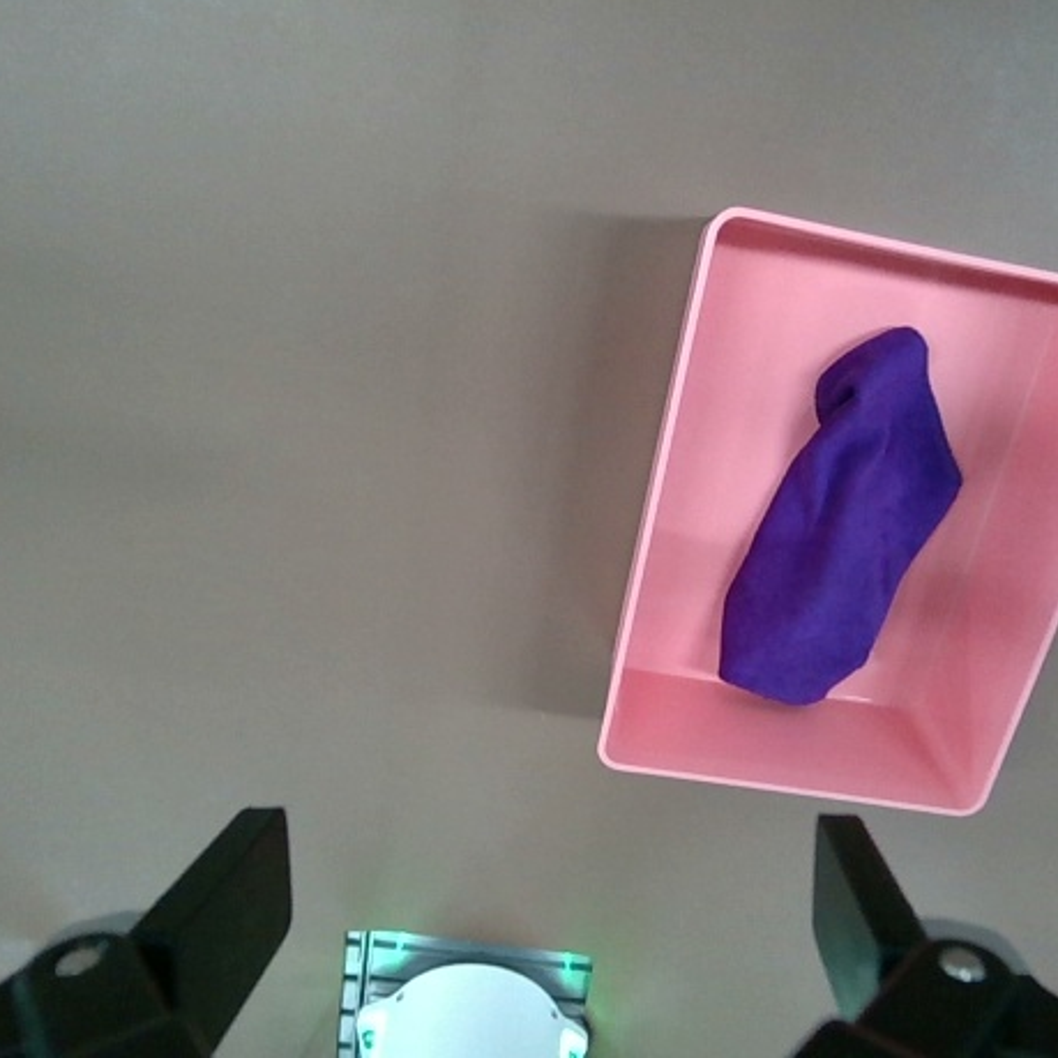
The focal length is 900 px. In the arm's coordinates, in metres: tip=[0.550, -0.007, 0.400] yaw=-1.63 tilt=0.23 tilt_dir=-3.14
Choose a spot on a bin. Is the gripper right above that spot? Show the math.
Bin: pixel (674, 531)
Spot straight below the gripper: (586, 383)
Offset right in the picture: about 0.055 m
Offset up in the picture: about -0.098 m
Picture right, in the arm's axes = (cos(yaw), sin(yaw)) = (cos(-1.63), sin(-1.63)) = (-0.059, -0.998)
Picture up, in the arm's axes = (-sin(yaw), cos(yaw)) = (0.998, -0.059)
Move = offset right * picture right + offset up * picture up = 0.055 * (-0.059, -0.998) + (-0.098) * (0.998, -0.059) = (-0.101, -0.049) m
Goal = tip + move = (0.550, -0.007) + (-0.101, -0.049) = (0.449, -0.056) m
Distance to move = sqrt((-0.101)^2 + (-0.049)^2) = 0.112 m
Lined up (within 0.02 m)? 0.112 >= 0.02, so no
